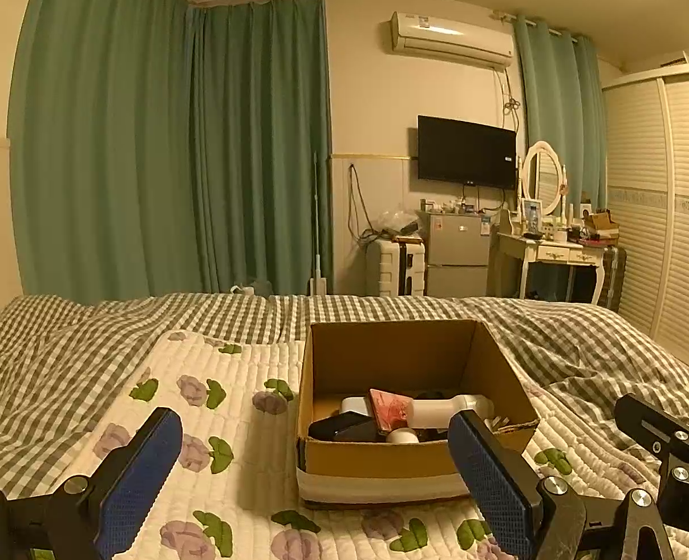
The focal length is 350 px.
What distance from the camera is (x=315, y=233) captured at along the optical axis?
238.4cm

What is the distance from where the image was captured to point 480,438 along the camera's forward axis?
0.293 feet

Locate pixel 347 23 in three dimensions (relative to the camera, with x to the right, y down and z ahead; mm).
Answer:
(71, -1841, 2015)

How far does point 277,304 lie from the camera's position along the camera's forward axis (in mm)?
708

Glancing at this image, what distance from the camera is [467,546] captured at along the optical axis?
0.24m

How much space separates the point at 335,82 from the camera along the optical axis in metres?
2.12

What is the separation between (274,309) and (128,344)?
32.3cm

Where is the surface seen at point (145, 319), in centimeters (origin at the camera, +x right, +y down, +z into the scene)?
(-33.2, 6.1, 52.0)

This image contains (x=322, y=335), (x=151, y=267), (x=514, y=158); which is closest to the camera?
(x=322, y=335)

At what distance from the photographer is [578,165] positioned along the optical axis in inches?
85.88

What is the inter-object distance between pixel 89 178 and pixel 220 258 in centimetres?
130.9

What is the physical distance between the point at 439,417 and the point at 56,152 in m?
1.32

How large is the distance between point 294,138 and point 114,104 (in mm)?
1269

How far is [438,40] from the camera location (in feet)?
6.22

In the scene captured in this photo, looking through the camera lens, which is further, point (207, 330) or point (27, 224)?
point (27, 224)

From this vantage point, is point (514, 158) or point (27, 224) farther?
point (514, 158)

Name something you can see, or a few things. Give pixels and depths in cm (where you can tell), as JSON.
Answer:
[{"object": "wardrobe", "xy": [687, 199]}, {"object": "dressing table", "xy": [550, 256], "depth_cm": 193.5}, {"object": "small fridge", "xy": [458, 262], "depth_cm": 201.9}, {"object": "open cardboard box", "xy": [384, 464], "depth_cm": 25.9}]

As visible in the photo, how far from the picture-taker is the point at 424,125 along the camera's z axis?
211.2cm
